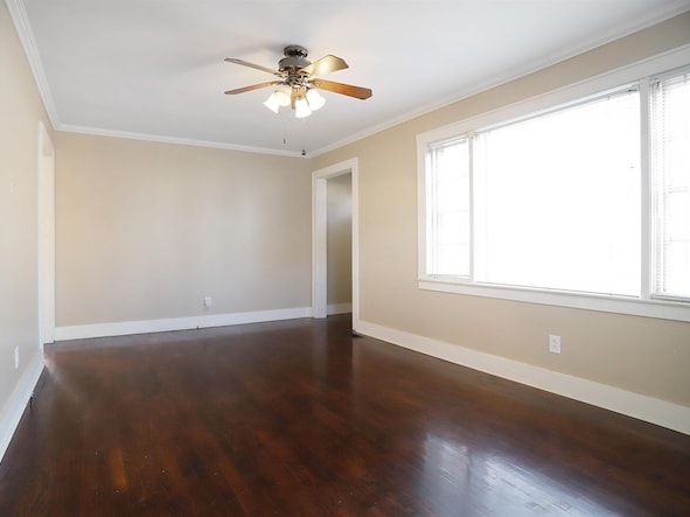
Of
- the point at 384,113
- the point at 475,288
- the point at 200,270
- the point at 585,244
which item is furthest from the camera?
the point at 200,270

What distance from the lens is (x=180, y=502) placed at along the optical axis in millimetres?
1734

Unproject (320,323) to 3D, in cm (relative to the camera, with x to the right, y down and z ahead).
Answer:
(-36, 96, 579)

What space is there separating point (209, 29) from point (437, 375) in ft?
10.4

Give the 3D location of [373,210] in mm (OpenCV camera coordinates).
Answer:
(349, -593, 4866)

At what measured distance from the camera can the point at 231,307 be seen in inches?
225

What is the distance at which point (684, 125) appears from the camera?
7.74ft

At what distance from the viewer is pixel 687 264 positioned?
2.36m

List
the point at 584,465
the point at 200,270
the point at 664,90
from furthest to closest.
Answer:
the point at 200,270 > the point at 664,90 > the point at 584,465

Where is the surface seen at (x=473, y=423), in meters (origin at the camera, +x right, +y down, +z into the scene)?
(0.82, 1.06, 2.52)

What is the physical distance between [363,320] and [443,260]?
1.51 m

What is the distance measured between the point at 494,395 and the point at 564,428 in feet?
1.96

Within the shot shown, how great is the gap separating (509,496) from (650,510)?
571 mm

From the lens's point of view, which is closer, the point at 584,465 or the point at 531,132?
the point at 584,465

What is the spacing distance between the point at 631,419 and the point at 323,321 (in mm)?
4065

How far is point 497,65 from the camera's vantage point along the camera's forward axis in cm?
312

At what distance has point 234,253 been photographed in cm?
572

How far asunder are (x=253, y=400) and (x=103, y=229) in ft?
11.0

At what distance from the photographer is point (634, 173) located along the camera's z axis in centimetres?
260

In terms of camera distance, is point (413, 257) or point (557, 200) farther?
point (413, 257)

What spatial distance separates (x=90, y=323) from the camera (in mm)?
4820

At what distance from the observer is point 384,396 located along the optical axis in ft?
9.74

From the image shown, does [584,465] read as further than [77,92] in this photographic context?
No
